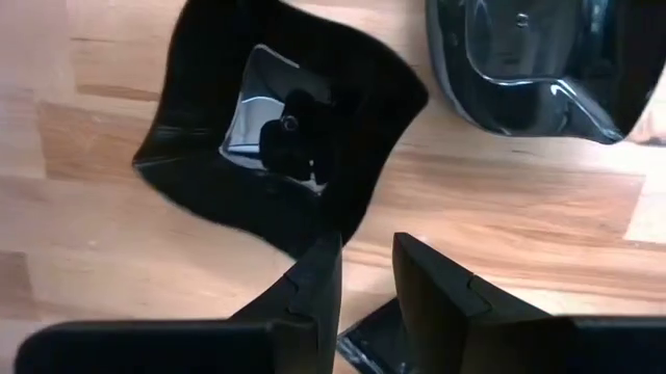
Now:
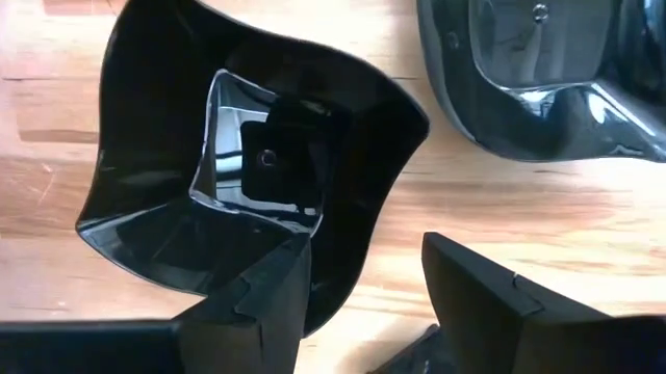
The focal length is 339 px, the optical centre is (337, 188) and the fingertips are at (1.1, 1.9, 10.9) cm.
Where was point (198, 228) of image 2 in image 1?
[224, 178]
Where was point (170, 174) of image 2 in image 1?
[207, 130]
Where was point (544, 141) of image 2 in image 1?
[519, 122]
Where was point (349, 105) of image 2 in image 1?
[362, 81]
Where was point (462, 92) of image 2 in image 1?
[459, 80]
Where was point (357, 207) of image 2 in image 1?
[359, 173]
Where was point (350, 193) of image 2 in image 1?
[355, 161]
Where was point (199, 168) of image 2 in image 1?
[230, 129]
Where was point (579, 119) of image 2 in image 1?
[547, 108]
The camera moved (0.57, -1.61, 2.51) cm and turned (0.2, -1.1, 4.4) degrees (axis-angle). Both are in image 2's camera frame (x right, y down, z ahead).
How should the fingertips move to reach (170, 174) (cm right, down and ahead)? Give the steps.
Match in image 1: (207, 130)
Lens distortion: small
With the camera's turn undone = (207, 130) rotated by (-0.2, 1.1, -4.4) degrees = (210, 141)
Disparity in x = 210 − 170 = 40 px
Pixels from centre = 210 − 337 = -127 px
Depth = (focal length × move right − pixels from centre × move ahead) ÷ disparity = (339 × 0.57 − (-127) × 2.51) ÷ 40 = (193.23 − (-318.77)) ÷ 40 = 512 ÷ 40 = 12.8 cm
Right of the camera = (x − centre x) × depth ÷ focal length = (170 − 337) × 12.8 ÷ 339 = -6.3 cm
Down from the camera = (y − centre y) × depth ÷ focal length = (174 − 188) × 12.8 ÷ 339 = -0.5 cm
From the fingertips = (right, down, depth) − fingertips = (-6.3, -0.5, 12.8) − (1.1, 1.9, 10.9) = (-7.4, -2.4, 1.9) cm
Would closing now pinch that exact spot? no
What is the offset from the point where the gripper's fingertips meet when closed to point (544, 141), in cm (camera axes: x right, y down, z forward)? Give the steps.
Match in image 1: (519, 122)
Lens distortion: small
With the camera's turn undone = (519, 122) rotated by (-0.2, 1.1, -4.4) degrees = (522, 108)
Disparity in y = 108 − 141 = -33 px
Pixels from centre = 108 − 188 = -80 px
Depth = (focal length × move down − pixels from centre × move ahead) ÷ disparity = (339 × (-1.61) − (-80) × 2.51) ÷ (-33) = (-545.79 − (-200.8)) ÷ (-33) = -344.99 ÷ (-33) = 10.5 cm
Right of the camera = (x − centre x) × depth ÷ focal length = (544 − 337) × 10.5 ÷ 339 = 6.4 cm
Down from the camera = (y − centre y) × depth ÷ focal length = (141 − 188) × 10.5 ÷ 339 = -1.5 cm
From the fingertips = (right, down, depth) − fingertips = (6.4, -1.5, 10.5) − (1.1, 1.9, 10.9) = (5.3, -3.4, -0.4) cm
Would closing now pinch that exact spot? no
